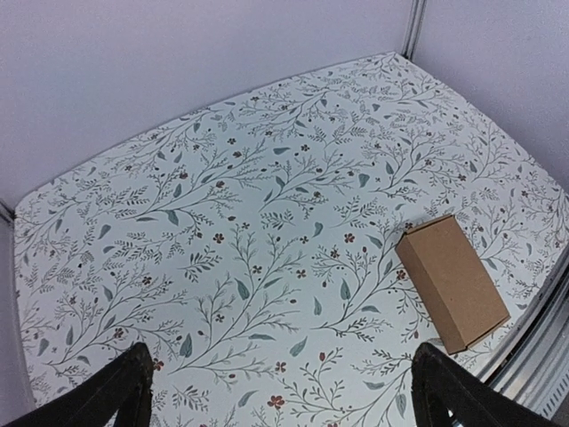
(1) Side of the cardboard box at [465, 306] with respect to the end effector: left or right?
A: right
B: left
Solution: A
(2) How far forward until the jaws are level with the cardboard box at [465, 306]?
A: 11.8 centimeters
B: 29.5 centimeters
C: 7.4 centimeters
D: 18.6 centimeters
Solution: D
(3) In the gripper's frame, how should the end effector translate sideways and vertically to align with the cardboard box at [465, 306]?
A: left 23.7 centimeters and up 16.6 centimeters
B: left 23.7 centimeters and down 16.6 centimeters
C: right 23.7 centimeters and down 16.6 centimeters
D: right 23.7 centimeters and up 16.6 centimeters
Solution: C
